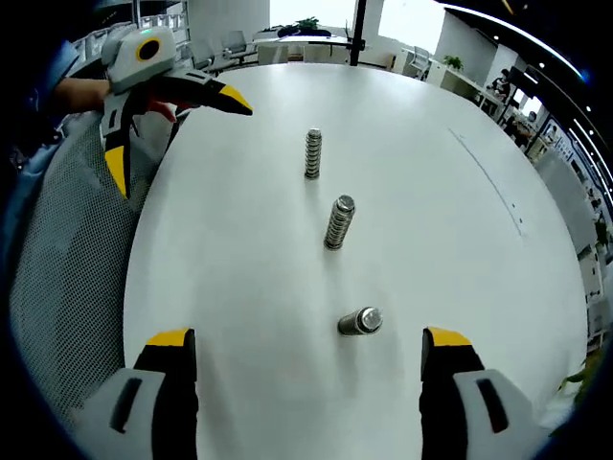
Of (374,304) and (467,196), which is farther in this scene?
(467,196)

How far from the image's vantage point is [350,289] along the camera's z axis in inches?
6.29

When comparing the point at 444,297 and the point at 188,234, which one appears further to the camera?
the point at 188,234

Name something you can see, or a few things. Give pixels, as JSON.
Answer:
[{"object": "grey mesh chair", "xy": [67, 288]}]

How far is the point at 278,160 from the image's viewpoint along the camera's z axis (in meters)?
0.231

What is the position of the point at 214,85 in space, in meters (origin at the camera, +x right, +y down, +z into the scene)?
(-0.105, -0.166, 0.156)

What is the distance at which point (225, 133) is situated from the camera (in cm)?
26.3

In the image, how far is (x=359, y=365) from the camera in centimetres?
12.9

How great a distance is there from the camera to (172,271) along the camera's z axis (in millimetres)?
157

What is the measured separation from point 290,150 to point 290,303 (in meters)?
0.186

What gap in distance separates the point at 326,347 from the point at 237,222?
5.38 inches

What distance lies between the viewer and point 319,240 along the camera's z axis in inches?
7.13

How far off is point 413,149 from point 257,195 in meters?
0.244

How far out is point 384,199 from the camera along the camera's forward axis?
0.683ft

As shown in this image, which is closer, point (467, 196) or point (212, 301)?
point (212, 301)

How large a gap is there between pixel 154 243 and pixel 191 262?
58mm

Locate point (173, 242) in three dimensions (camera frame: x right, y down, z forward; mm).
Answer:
(-138, 5, 172)

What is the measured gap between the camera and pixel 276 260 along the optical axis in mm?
170
